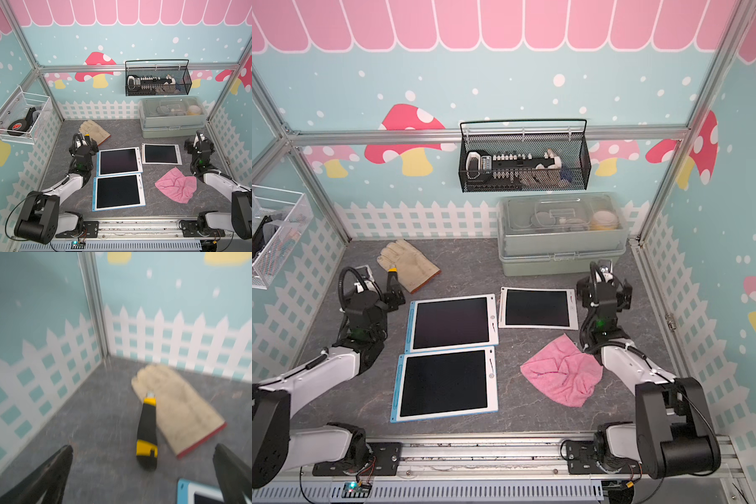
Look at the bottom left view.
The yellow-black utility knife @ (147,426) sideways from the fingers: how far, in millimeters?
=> 12 millimeters right
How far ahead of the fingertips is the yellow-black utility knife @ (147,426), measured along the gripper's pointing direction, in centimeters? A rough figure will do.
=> 14 centimeters
